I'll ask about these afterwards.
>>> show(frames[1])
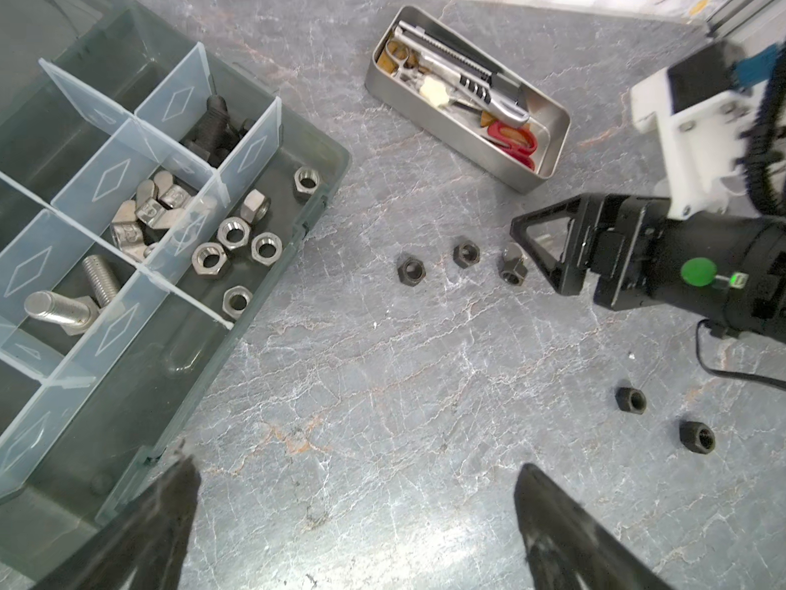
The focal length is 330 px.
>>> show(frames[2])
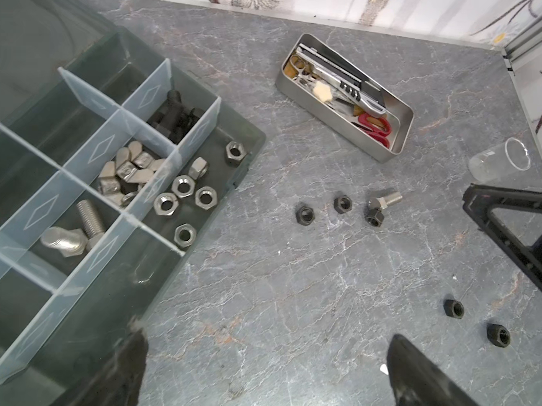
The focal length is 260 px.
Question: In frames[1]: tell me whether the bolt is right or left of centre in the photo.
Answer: left

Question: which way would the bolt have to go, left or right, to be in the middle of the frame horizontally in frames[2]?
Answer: left

